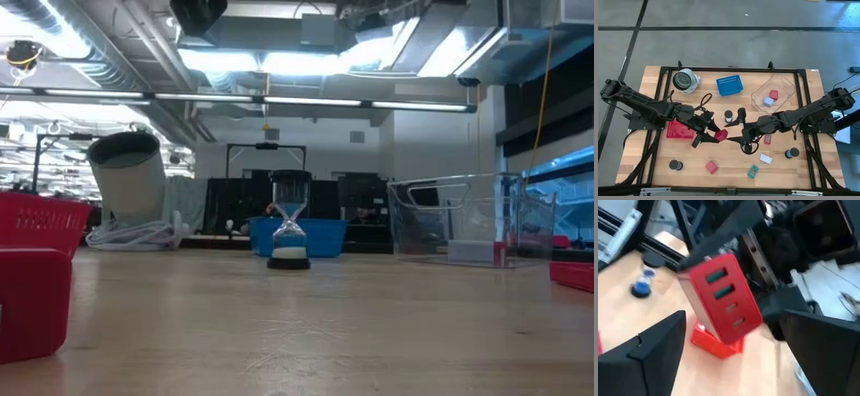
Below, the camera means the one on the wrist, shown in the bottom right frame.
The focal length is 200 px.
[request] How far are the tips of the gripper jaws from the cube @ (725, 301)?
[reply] About 0.014 meters.
